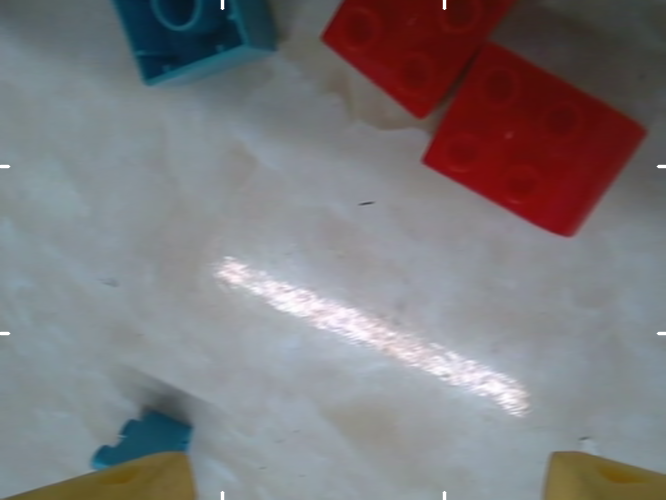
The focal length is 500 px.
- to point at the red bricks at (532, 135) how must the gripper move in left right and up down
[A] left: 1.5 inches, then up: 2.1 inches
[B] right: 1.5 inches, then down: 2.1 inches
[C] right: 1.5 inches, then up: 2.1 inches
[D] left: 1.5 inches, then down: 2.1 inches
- [C] right: 1.5 inches, then up: 2.1 inches
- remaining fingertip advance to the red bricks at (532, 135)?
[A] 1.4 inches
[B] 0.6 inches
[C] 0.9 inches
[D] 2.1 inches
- [D] 2.1 inches
